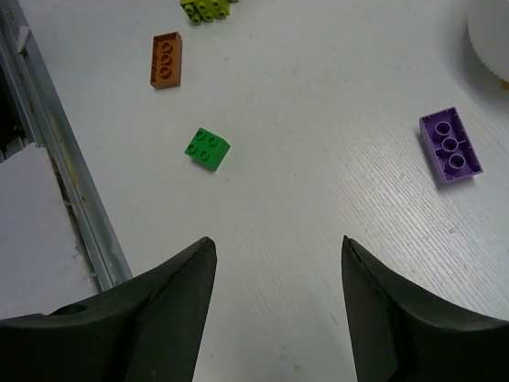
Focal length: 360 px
- From the camera, which is not to the right of the other, the orange brick seen at column 166, row 66 or the purple brick seen at column 452, row 156?
- The orange brick.
- To line the purple brick seen at column 452, row 156 up horizontally with the green brick seen at column 208, row 148 in the image, which way should it slide, left or right?
- Left.
